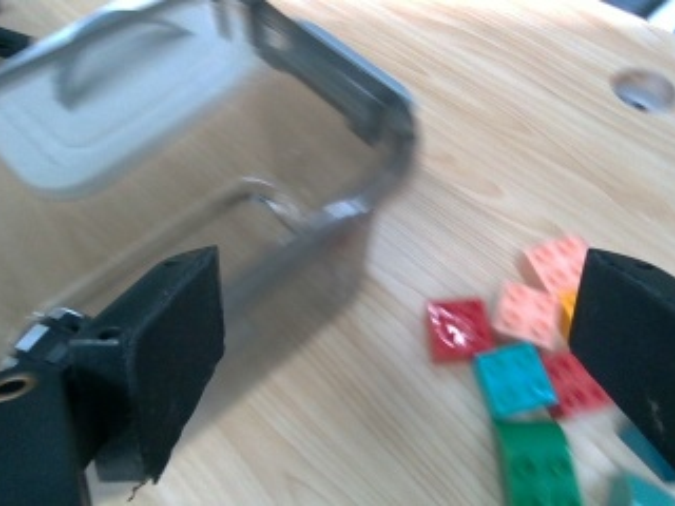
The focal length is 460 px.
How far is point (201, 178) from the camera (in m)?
0.334
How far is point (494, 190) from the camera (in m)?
0.321
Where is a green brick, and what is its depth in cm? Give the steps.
Position in the image: (541, 481)
Opposite edges: (500, 467), (570, 460)
Apparent size = √((570 − 500)² + (467 − 460)²) = 70 px
True size ≈ 3.3 cm
Depth = focal length × true size ÷ apparent size = 460 × 3.3 ÷ 70 = 21.7 cm
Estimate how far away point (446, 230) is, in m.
0.306
